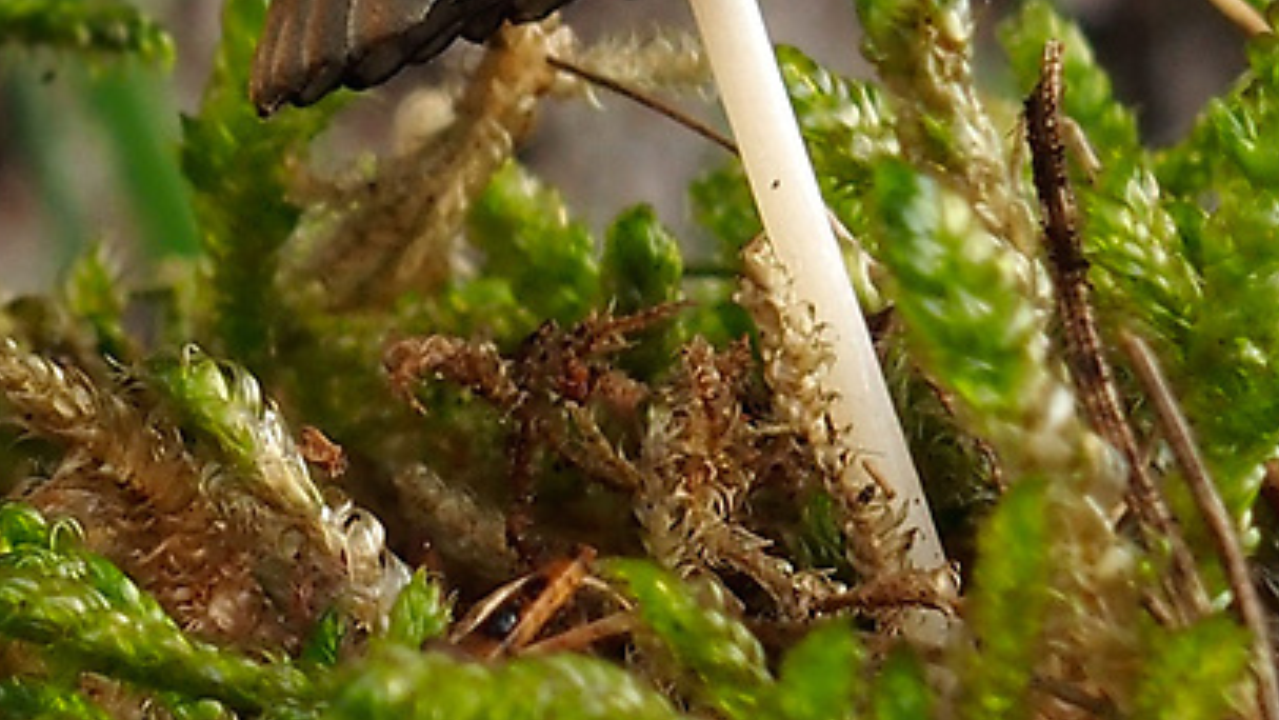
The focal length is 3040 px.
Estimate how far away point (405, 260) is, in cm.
11.1
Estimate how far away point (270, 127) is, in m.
0.110
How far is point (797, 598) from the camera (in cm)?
8.5
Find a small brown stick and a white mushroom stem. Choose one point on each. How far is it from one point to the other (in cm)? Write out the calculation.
Small brown stick: at (1081, 326), depth: about 8.1 cm
White mushroom stem: at (797, 203), depth: about 8.8 cm
Gap in the image plane: about 0.8 cm
Depth gap = 8.8 - 8.1 = 0.7 cm
Distance = sqrt(gap in the image plane^2 + depth gap^2) = sqrt(0.8^2 + 0.7^2) = 1.1 cm
